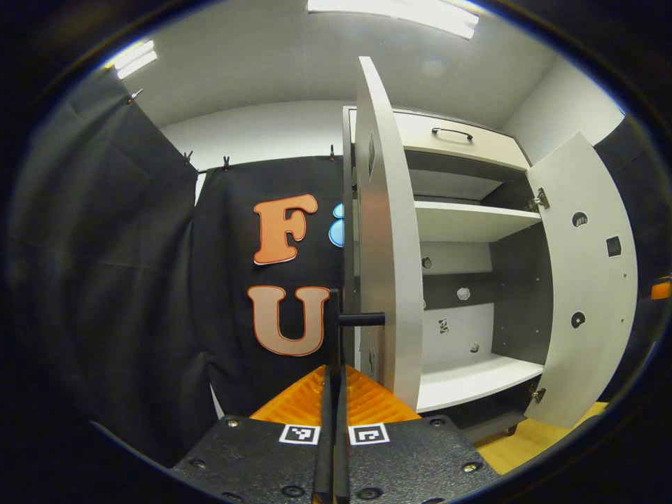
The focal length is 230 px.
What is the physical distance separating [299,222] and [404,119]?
561 millimetres

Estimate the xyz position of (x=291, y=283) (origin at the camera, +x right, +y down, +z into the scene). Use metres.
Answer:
(-0.164, 0.130, 0.806)

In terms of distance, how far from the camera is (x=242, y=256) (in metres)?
0.832

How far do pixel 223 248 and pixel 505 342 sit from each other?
3.613 ft

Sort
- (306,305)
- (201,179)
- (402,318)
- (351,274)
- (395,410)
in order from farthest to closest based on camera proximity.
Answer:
(201,179)
(306,305)
(351,274)
(402,318)
(395,410)

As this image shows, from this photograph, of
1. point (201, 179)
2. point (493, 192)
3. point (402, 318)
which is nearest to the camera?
point (402, 318)

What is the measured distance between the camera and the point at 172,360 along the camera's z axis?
0.600m

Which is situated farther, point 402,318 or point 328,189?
point 328,189

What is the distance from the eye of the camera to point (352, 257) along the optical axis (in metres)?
0.365

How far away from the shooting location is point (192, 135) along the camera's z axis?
153.6cm

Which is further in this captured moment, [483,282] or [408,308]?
[483,282]

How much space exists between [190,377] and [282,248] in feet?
2.410

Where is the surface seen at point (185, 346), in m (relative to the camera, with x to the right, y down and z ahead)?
(-0.597, 0.420, 0.661)

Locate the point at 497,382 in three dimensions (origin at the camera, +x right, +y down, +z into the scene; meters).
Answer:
(0.391, 0.359, 0.346)

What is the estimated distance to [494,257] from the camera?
24.24 inches

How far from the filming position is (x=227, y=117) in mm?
1578

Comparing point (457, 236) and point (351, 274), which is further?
point (457, 236)

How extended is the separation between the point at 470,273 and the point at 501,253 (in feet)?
0.432

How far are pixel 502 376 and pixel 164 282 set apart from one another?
1164 mm

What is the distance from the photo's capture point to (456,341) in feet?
1.962

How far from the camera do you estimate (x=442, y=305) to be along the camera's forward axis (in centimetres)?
62.0

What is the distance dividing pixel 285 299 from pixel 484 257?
72.2 cm

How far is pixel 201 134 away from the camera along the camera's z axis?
1534 mm
